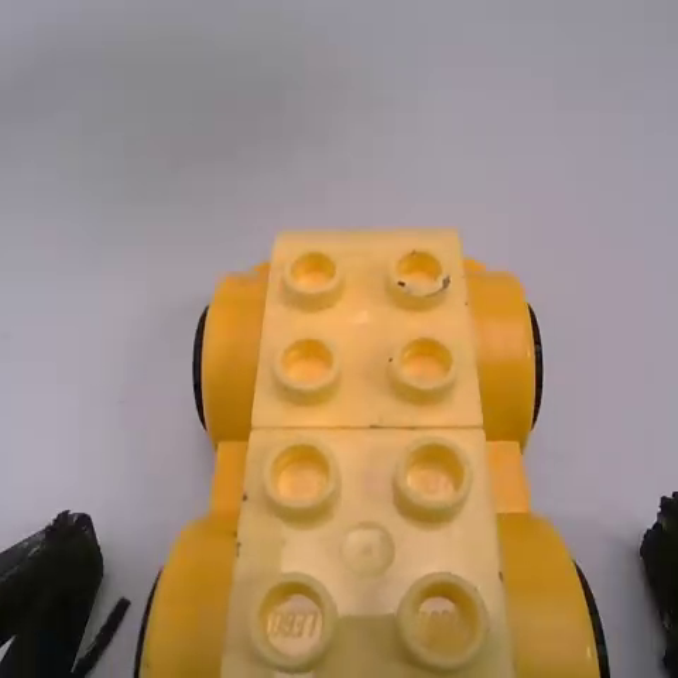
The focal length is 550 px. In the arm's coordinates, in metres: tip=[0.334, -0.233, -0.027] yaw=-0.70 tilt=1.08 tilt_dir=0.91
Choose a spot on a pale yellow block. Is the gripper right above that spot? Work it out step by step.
Pale yellow block: pixel (355, 297)
Spot straight below the gripper: (365, 544)
Error right in the picture ~ 0.000 m
Error up in the picture ~ 0.029 m
Picture right, in the arm's axes = (cos(yaw), sin(yaw)) = (cos(-0.70), sin(-0.70)) = (0.765, -0.644)
Picture up, in the arm's axes = (-sin(yaw), cos(yaw)) = (0.644, 0.765)
Move = error right * picture right + error up * picture up = 0.000 * (0.765, -0.644) + 0.029 * (0.644, 0.765) = (0.019, 0.022) m
New position = tip + move = (0.334, -0.233) + (0.019, 0.022) = (0.353, -0.211) m
Distance to move = sqrt(0.019**2 + 0.022**2) = 0.029 m
Lined up (within 0.02 m)? 0.029 >= 0.02, so no
